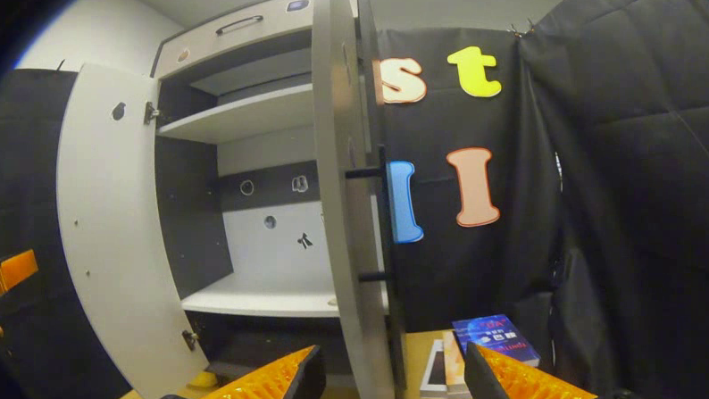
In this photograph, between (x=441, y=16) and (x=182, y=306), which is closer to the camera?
(x=182, y=306)

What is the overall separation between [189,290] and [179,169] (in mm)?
354

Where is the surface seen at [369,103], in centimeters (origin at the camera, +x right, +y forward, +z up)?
(1.8, 40.9, 16.2)

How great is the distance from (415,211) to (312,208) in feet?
1.167

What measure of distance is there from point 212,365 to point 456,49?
1.419m

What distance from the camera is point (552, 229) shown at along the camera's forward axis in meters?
0.821

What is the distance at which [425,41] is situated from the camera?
3.075 ft

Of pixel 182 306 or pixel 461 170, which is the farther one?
pixel 461 170

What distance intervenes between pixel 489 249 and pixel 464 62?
2.628 ft

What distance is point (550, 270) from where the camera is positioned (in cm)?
82.4

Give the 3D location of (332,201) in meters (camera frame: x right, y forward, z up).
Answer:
(-0.015, 0.191, -0.001)

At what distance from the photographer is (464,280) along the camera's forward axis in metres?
0.932

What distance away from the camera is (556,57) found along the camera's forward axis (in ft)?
2.189

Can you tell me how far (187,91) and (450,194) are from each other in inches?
34.93

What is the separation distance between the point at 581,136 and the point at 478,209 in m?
0.454

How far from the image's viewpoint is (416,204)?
0.932m

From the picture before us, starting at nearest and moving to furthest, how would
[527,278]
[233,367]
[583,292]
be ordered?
[233,367] < [583,292] < [527,278]

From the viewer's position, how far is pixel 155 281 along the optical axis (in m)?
0.567

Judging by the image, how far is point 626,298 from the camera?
0.467 m

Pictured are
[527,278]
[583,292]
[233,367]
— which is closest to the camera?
[233,367]

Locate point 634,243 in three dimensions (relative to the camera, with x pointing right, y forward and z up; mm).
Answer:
(691, 455, -100)

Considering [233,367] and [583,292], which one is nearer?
[233,367]

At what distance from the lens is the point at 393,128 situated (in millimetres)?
934
